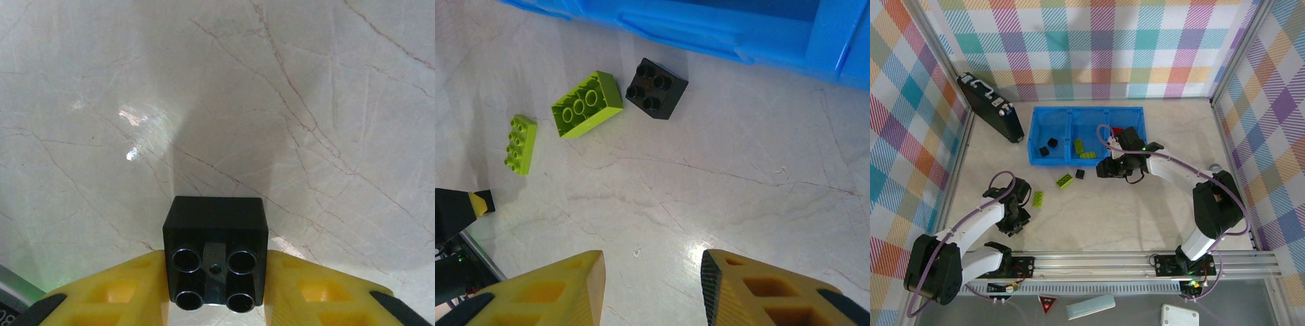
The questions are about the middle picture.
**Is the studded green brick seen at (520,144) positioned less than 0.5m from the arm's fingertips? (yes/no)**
yes

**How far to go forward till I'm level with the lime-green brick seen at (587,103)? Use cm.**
14.8cm

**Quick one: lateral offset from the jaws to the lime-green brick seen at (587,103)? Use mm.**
53mm to the left

